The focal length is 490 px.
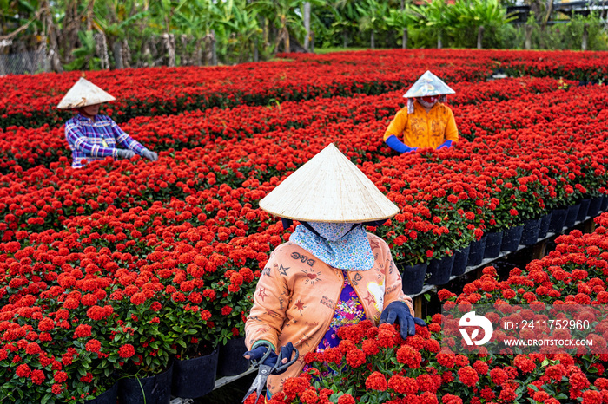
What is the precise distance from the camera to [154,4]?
19906 millimetres

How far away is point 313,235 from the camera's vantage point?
2.04m

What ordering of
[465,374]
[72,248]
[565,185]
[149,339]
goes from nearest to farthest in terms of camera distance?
1. [465,374]
2. [149,339]
3. [72,248]
4. [565,185]

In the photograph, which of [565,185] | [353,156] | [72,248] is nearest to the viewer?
[72,248]

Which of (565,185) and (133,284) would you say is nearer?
(133,284)

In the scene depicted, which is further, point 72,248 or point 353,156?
point 353,156

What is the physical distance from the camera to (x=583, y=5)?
126 ft

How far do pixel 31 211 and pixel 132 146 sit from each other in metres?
1.92

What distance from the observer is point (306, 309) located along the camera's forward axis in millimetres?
2002

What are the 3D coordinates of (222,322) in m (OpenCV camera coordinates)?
(-0.49, 0.72, 2.90)

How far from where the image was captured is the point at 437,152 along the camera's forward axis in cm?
526

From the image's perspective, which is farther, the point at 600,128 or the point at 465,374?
the point at 600,128

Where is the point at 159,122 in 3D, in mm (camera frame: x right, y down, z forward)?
(-2248, -1235, 7543)

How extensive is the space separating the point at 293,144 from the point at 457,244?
2.91 metres

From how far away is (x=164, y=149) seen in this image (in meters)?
7.11

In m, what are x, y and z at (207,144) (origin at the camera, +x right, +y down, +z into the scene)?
(-1.39, -0.83, 6.94)

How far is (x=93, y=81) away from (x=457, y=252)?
419 inches

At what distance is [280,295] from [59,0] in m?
19.7

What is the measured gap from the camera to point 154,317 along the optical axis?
101 inches

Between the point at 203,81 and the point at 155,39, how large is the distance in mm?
9393

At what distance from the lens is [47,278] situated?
306 centimetres

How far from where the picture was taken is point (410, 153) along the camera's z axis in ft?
17.1

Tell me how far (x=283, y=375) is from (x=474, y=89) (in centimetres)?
948
